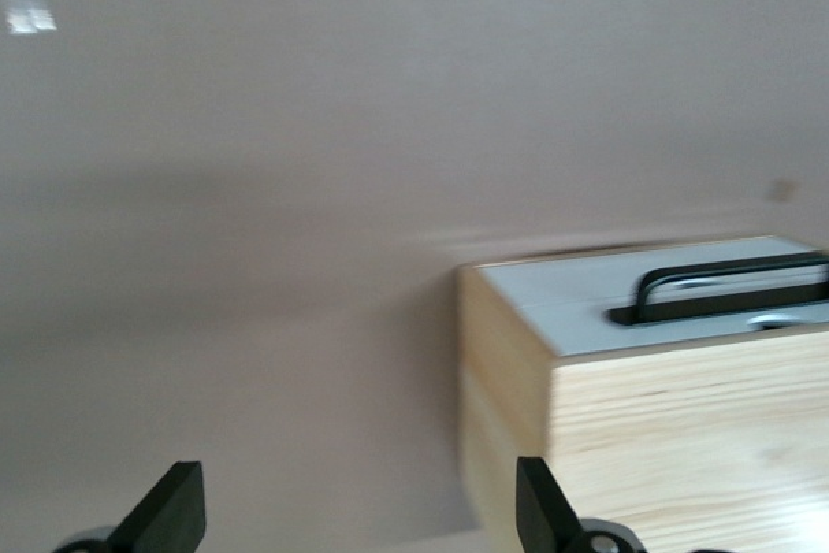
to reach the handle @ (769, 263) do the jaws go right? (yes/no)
yes

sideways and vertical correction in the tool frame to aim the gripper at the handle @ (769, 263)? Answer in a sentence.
The in-plane displacement from the gripper axis to the handle @ (769, 263) amounts to 27.8 centimeters to the right and 4.7 centimeters up.

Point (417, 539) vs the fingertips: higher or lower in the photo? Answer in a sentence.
Point (417, 539) is lower in the photo.

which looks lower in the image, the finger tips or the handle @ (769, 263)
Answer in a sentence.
The finger tips are lower in the image.

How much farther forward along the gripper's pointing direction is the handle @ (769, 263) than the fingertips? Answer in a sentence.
Measured along the approach axis, the fingertips are short of the handle @ (769, 263) by 21.8 centimeters.

